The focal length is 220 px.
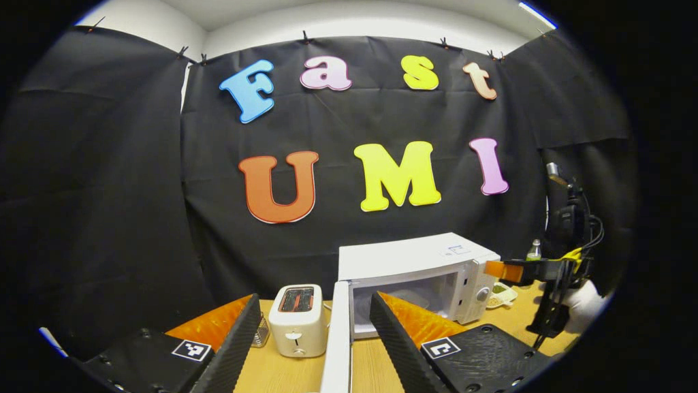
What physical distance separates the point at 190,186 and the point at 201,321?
833 mm

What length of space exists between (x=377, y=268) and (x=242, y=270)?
0.580 metres

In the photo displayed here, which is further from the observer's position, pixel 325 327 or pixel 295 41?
pixel 295 41

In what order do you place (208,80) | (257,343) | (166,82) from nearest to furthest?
(257,343), (166,82), (208,80)

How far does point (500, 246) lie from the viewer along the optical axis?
2.797ft

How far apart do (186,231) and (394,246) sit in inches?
29.42

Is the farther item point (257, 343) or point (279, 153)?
point (279, 153)

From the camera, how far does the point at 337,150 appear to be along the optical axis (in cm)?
82.2

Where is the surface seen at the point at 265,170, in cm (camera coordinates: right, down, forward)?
(-31.2, -11.4, 77.7)

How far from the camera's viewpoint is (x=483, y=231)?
0.850m

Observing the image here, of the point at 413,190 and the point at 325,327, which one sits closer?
the point at 325,327

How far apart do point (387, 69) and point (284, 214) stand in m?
0.864

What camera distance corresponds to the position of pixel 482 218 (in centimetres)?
84.6

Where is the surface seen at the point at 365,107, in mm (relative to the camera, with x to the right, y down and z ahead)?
(78, -419, 836)

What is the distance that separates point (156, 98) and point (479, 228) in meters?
1.519

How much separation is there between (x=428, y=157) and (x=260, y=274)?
0.866 m

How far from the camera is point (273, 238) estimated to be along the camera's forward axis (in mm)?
761

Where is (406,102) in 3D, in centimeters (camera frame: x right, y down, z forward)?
(26.6, -46.6, 85.6)

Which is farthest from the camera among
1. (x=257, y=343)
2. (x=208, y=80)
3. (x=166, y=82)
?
(x=208, y=80)

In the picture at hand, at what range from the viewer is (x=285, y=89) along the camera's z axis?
2.615 feet

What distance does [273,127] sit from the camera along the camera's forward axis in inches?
31.15

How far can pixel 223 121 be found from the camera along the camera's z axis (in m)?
0.754

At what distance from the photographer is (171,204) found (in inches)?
23.69
